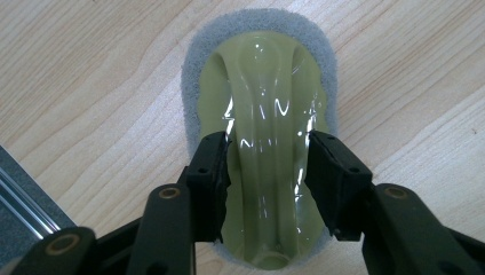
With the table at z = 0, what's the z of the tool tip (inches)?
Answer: The tips are 1.4 in up.
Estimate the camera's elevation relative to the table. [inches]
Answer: It's 5.8 in up.
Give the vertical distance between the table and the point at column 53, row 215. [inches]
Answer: It's 0.0 in up.
